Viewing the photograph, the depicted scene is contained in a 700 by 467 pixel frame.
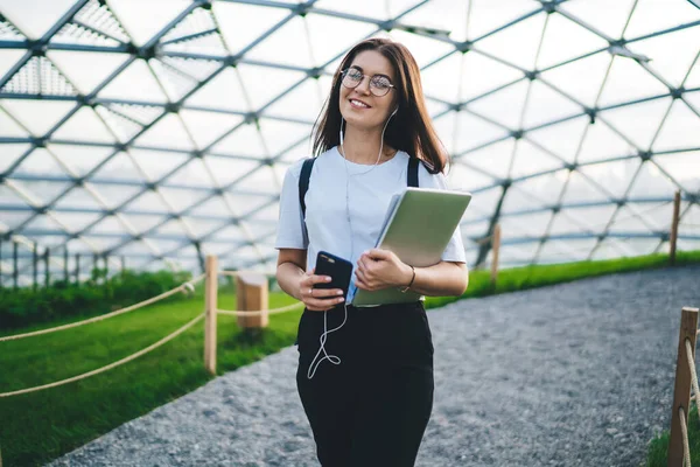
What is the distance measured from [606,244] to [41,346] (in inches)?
616

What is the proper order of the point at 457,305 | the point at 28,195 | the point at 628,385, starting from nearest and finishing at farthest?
the point at 628,385, the point at 457,305, the point at 28,195

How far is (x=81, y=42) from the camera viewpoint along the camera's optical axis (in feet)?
31.4

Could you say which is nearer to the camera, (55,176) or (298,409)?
(298,409)

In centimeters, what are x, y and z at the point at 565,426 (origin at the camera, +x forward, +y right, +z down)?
(417, 173, 155)

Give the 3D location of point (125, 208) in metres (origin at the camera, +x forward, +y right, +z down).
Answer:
(16.58, -7.18, -0.80)

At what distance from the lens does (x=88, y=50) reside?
968 cm

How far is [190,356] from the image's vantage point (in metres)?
6.02

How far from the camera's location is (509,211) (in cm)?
1703

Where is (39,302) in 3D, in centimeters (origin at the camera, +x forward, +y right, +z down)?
(809, -485, 108)

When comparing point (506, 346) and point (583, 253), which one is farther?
point (583, 253)

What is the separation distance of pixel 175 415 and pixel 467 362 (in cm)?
320

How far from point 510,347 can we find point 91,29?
29.1 ft

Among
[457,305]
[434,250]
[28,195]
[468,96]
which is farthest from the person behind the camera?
[28,195]

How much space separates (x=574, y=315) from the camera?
295 inches

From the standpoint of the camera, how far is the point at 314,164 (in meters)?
1.84

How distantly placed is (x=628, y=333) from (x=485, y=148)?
29.2 ft

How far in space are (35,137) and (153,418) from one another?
10648 millimetres

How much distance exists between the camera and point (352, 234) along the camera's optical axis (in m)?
1.69

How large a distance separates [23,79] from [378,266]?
11.5 metres

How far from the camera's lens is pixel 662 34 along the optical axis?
30.8ft

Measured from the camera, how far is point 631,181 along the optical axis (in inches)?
551

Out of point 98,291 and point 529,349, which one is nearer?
point 529,349
